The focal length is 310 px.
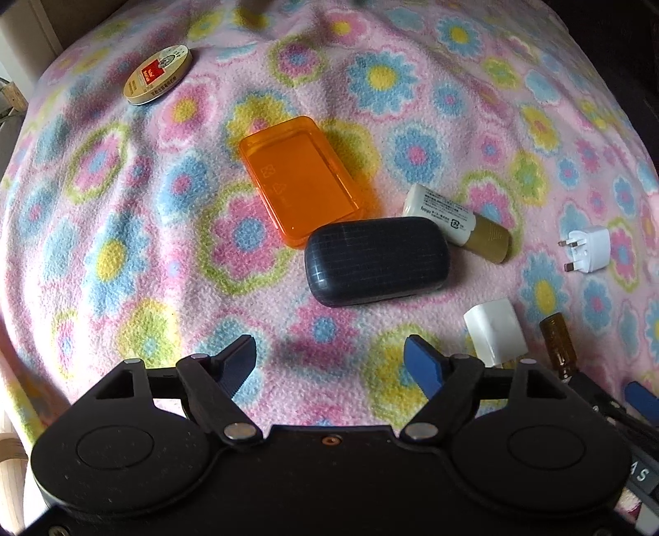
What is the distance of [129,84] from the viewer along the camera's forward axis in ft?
0.670

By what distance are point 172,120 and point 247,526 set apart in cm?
26.0

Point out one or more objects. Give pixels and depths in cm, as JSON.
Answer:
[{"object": "orange box", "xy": [303, 179], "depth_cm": 19.1}, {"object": "blanket", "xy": [124, 215], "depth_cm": 18.1}, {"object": "white tube", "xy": [457, 223], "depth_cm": 19.1}, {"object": "dark case", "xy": [377, 260], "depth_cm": 16.5}]

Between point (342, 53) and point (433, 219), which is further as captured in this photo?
point (342, 53)

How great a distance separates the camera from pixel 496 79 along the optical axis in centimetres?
25.0

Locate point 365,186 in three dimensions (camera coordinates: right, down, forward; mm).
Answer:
(23, -58, 211)

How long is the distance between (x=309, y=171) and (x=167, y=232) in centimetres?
10.2

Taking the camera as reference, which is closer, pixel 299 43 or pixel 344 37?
pixel 299 43

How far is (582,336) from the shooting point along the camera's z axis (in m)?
0.189

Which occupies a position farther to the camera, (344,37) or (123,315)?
(344,37)

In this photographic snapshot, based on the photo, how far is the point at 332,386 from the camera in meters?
0.158

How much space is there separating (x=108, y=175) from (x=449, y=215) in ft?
0.856

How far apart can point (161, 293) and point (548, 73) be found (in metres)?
0.486

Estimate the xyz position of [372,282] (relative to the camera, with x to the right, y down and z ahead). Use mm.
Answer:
(21, 7, 160)

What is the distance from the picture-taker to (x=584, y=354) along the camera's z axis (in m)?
0.179

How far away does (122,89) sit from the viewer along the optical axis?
0.209 metres

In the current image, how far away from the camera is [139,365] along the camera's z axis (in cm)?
8.4

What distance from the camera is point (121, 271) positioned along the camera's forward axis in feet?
0.558
